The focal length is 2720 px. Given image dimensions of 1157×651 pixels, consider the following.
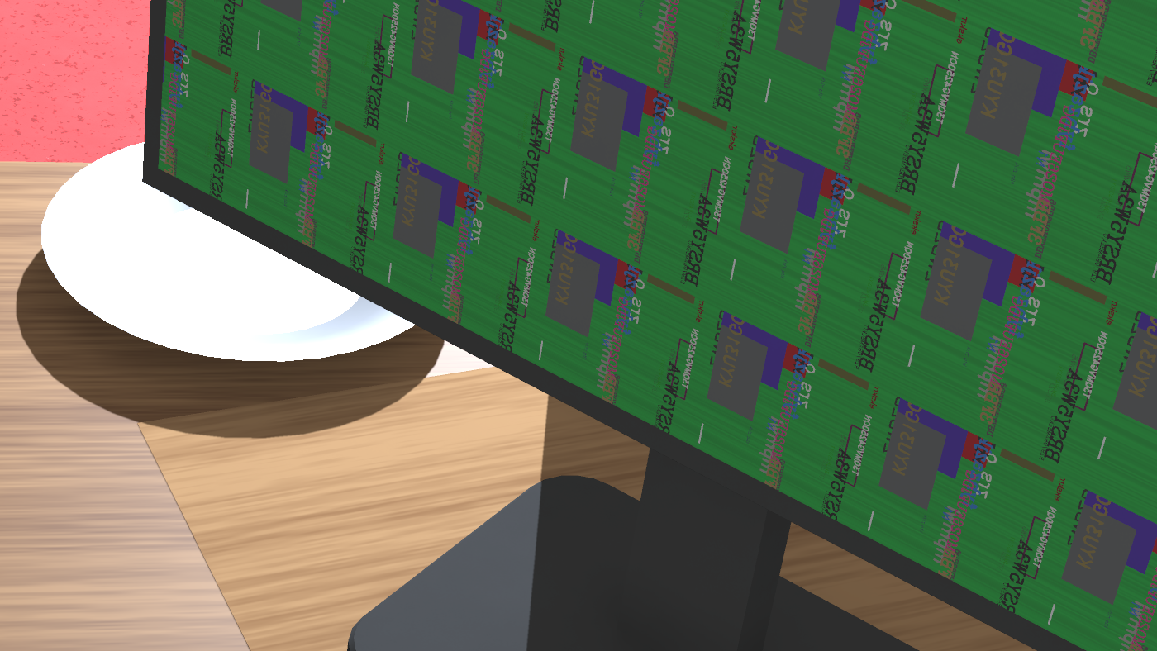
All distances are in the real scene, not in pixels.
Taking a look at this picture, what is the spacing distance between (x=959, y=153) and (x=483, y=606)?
1.044ft

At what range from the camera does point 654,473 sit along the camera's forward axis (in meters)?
1.075

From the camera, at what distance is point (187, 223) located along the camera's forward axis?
1340 mm

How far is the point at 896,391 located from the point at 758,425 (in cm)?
6.6

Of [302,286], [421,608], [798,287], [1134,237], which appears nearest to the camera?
[1134,237]

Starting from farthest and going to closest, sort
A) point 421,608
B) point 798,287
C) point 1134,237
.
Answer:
point 421,608 → point 798,287 → point 1134,237

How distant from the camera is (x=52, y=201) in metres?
1.312

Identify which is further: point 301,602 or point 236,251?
point 236,251

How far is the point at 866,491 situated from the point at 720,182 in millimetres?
127

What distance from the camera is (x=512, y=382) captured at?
1.273 metres

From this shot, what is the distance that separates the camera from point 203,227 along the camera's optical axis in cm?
133.9

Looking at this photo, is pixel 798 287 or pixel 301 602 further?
pixel 301 602

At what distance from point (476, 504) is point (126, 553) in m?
0.156

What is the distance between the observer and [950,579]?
39.20 inches

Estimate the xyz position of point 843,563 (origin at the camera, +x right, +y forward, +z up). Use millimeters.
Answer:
(116, 1195, -104)

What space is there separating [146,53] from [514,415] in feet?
5.005

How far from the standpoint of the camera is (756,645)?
1107 millimetres

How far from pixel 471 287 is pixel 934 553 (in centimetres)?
21.4

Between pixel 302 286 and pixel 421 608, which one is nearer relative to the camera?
pixel 421 608

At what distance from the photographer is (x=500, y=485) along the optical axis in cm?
120.8

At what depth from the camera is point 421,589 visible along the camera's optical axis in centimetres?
112.8

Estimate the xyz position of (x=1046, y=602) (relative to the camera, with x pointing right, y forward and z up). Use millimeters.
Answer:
(168, 974, -99)

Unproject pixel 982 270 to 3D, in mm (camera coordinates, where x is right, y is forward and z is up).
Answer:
(138, 931, 19)
